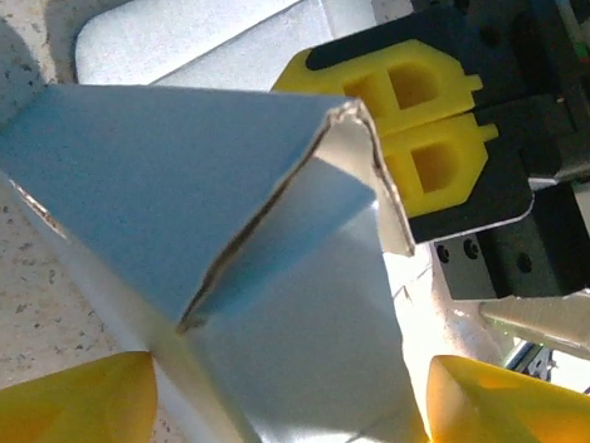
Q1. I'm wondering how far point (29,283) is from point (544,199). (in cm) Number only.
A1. 16.0

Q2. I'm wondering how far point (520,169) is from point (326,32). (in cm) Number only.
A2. 15.6

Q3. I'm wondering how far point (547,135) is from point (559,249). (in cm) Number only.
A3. 3.9

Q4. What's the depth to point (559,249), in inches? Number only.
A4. 5.2

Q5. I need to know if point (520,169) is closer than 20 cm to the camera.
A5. Yes.

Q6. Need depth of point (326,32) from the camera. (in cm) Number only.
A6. 23.7

